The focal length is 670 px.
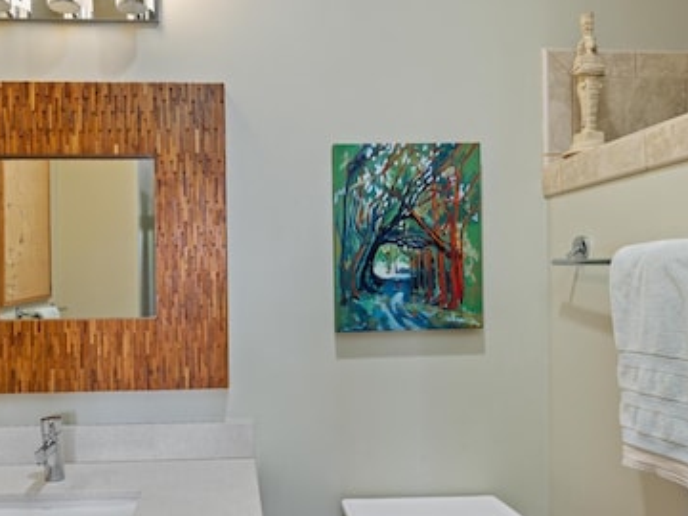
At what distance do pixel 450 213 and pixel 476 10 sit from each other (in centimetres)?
55

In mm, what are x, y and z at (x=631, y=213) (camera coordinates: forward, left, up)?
(1513, -601, 93)

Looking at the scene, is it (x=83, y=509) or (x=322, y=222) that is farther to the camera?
(x=322, y=222)

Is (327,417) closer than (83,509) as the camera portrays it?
No

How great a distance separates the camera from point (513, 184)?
1894 mm

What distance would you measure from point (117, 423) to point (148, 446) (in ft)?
0.33

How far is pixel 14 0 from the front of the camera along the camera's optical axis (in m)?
1.63

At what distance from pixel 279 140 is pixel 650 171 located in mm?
865

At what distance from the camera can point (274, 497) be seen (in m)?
1.76

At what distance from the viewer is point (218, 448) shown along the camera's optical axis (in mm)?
1712

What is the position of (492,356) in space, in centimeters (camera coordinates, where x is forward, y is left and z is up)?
(187, -39, -27)

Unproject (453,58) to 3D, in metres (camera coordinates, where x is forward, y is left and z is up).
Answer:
(1.87, -0.29, 0.53)

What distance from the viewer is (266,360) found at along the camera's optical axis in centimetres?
177

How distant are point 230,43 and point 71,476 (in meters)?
1.17

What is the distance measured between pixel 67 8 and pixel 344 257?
94cm

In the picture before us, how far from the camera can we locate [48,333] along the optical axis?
1618 millimetres

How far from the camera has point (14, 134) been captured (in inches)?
63.7

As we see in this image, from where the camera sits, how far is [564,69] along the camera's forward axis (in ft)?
6.28

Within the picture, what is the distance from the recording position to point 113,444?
166cm

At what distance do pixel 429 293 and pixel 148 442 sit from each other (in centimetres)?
83

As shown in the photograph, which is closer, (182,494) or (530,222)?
(182,494)
